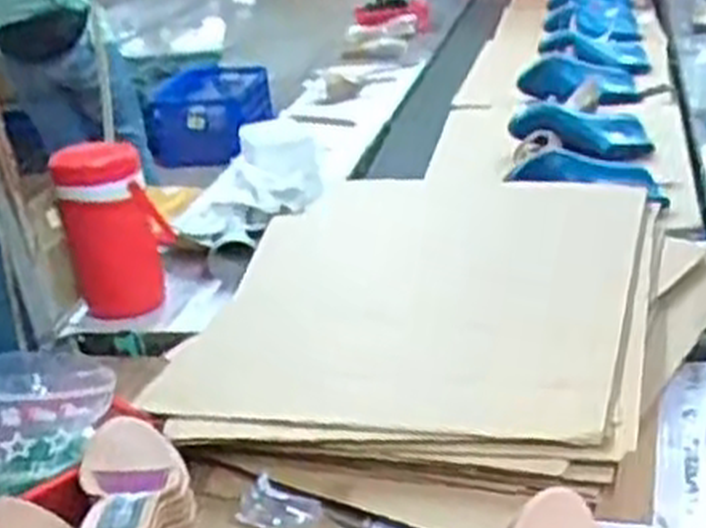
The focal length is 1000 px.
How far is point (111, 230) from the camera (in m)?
1.321
